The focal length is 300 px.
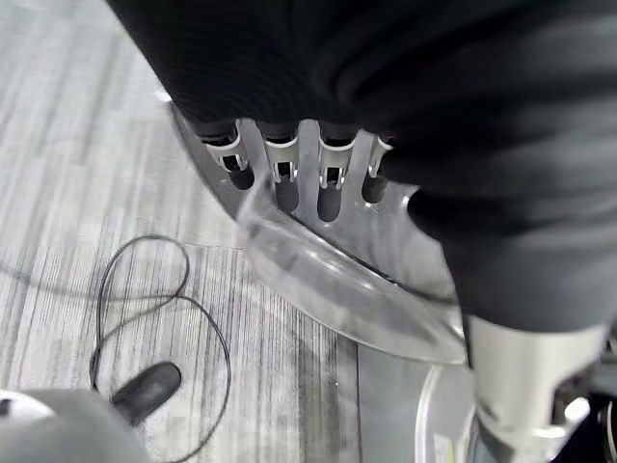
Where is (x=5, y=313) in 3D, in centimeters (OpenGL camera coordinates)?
(-47.9, -10.0, -45.7)

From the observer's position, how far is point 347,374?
23.87 inches

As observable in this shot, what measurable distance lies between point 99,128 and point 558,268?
2.385ft

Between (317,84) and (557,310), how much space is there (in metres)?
0.066

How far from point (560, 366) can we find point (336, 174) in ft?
0.363

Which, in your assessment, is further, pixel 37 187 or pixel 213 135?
pixel 37 187

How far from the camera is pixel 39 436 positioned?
23.2cm

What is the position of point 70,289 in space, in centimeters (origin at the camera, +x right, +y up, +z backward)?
(-40.4, -6.7, -49.5)

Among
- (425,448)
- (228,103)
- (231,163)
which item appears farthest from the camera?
(425,448)

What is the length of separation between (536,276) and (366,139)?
186 mm

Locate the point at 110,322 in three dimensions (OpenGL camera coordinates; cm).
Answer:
(-34.2, -12.2, -50.0)

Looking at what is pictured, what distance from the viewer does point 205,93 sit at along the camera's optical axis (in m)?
0.077

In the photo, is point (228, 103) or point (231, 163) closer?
point (228, 103)

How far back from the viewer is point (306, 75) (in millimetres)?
63

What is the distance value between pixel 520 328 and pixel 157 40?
0.096 meters

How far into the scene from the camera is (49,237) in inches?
19.81

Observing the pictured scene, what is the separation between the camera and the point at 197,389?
1.697ft

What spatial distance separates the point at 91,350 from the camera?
1.583 feet

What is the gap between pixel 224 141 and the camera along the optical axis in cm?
12.4

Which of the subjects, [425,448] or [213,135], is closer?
[213,135]

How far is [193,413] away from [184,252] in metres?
0.279

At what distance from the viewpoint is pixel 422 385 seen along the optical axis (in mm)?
430

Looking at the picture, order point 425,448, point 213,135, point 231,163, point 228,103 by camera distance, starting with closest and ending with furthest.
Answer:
point 228,103 → point 213,135 → point 231,163 → point 425,448
